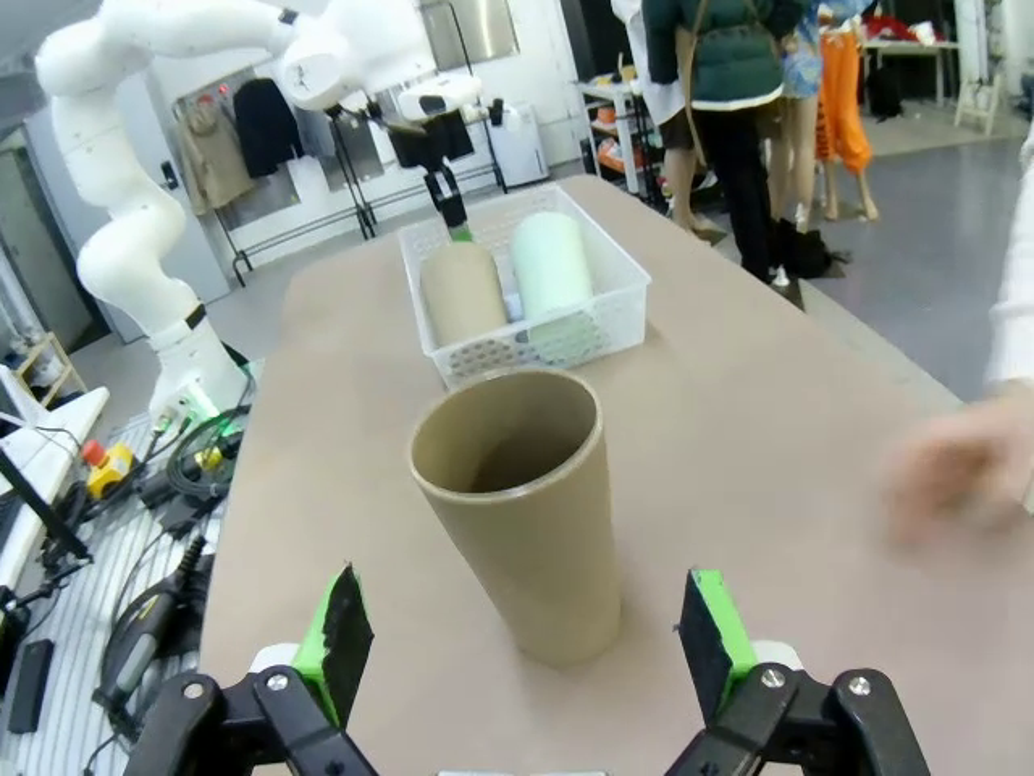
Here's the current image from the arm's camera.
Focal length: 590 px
- breadth of the tan cup at (508, 456): 75 millimetres
- the basket at (601, 327) camera range: 525 millimetres
- measured depth of the tan cup at (508, 456): 303 millimetres
